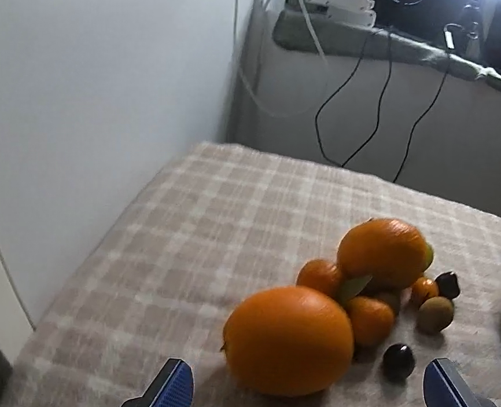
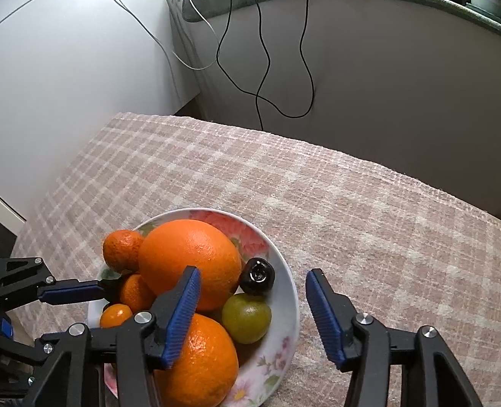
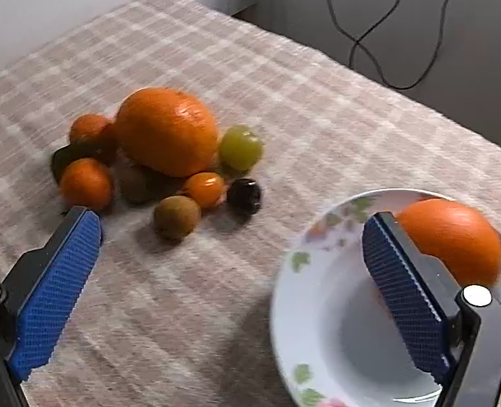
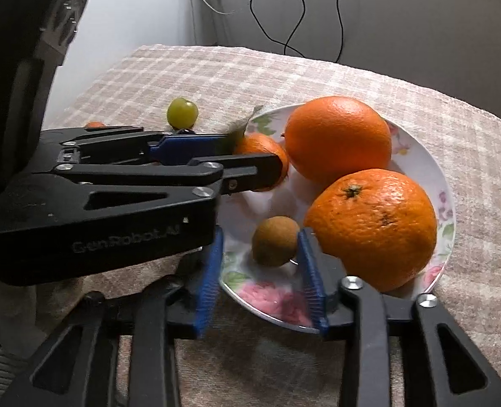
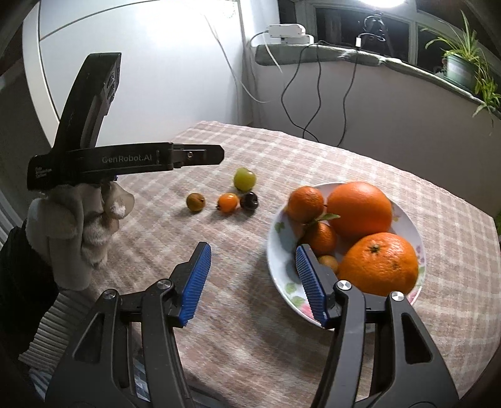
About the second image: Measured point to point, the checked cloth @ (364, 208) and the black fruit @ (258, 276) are 12.5 cm apart.
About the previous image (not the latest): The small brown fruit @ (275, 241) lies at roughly 11.4 cm from the camera.
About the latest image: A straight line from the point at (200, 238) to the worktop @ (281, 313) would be 13.0 cm long.
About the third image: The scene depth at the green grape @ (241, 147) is 28.0 cm.
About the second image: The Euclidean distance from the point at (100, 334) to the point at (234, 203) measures 18.4 cm.
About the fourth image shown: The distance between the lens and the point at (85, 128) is 13.6 cm.
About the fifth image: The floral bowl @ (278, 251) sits 17.7 cm from the camera.
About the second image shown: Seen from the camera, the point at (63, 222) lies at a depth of 28.4 cm.
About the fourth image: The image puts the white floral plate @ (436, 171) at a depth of 15.3 cm.
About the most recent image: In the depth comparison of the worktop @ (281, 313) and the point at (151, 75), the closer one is the worktop @ (281, 313).
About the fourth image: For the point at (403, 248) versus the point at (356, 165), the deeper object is the point at (356, 165).
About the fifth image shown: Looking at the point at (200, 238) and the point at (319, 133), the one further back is the point at (319, 133).
